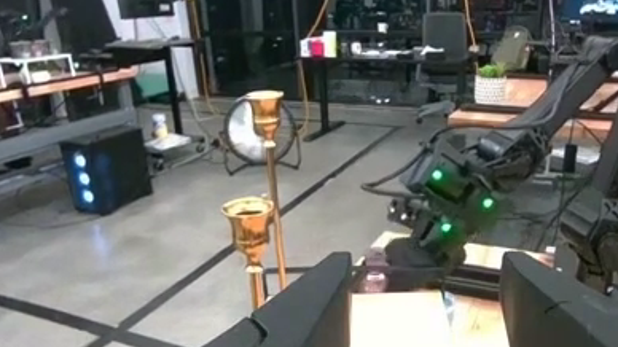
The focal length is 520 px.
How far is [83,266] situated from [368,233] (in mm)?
1477

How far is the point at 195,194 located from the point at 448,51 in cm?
224.9

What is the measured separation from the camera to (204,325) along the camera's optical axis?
2.17m

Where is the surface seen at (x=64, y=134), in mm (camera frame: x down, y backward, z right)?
(-235, -3386, -1471)

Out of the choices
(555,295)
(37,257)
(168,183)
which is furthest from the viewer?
(168,183)

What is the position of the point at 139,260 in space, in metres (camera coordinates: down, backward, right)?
(0.450, -2.790, -0.860)

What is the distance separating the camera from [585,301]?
75 mm

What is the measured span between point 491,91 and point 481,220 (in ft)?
6.01

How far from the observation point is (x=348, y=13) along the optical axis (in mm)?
4713

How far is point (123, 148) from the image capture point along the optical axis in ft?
11.53

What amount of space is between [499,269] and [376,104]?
14.941 feet

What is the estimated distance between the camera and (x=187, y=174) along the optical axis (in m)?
4.16

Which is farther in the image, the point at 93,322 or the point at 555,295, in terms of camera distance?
the point at 93,322

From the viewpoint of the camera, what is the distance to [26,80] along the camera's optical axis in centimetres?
316.8

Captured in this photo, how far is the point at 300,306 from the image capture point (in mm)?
79

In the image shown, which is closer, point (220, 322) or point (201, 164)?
point (220, 322)

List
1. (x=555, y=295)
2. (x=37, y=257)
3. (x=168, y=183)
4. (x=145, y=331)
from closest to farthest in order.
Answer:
(x=555, y=295), (x=145, y=331), (x=37, y=257), (x=168, y=183)

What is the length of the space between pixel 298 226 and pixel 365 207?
18.90 inches

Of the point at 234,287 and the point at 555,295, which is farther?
the point at 234,287

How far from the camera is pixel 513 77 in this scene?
8.077 ft

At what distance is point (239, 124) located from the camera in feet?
13.02

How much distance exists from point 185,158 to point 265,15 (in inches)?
62.74

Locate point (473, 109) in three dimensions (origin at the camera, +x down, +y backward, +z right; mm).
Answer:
(-297, -2298, 758)
